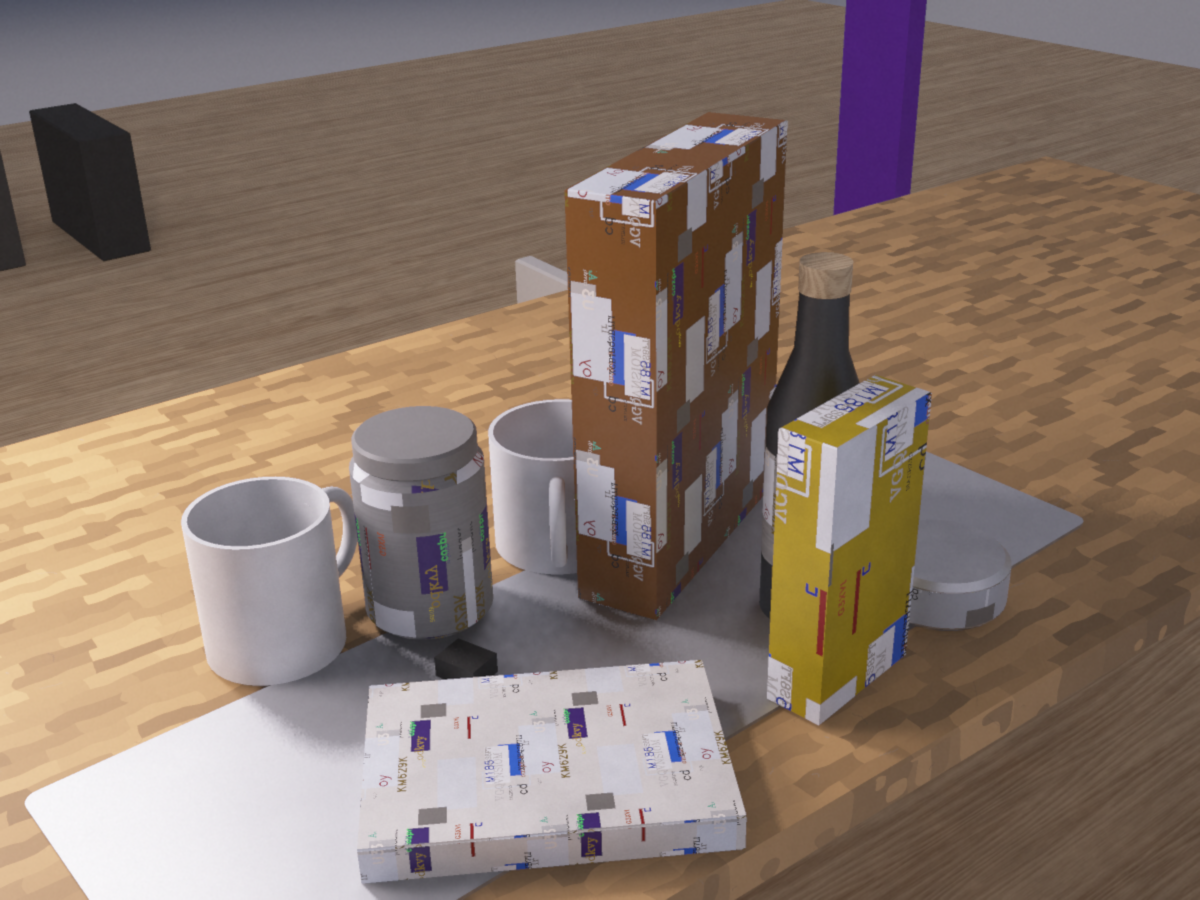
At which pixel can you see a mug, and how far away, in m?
(269,586), 0.782 m

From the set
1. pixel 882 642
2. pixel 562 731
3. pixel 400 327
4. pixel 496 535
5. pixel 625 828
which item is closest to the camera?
pixel 625 828

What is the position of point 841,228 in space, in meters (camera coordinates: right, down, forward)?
(0.274, -0.251, 1.550)

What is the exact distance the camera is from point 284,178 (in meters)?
4.068

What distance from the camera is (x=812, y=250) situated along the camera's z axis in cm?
148.6

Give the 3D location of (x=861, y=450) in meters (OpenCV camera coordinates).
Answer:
(0.135, 0.000, 0.706)

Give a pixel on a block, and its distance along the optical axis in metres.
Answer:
(465, 661), 0.806 metres

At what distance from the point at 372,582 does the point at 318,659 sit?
0.184 ft

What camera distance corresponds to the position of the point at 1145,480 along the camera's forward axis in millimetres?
1016

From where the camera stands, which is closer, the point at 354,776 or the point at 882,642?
the point at 354,776

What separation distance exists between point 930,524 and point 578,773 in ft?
1.042

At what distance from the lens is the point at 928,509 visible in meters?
0.980

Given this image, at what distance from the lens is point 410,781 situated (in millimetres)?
702

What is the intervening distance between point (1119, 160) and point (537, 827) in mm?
3876

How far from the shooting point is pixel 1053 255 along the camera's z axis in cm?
145.6

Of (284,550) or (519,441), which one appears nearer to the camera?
(284,550)

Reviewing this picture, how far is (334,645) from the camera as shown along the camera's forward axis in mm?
831

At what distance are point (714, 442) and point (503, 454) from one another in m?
0.137

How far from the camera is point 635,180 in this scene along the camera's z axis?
0.773 meters
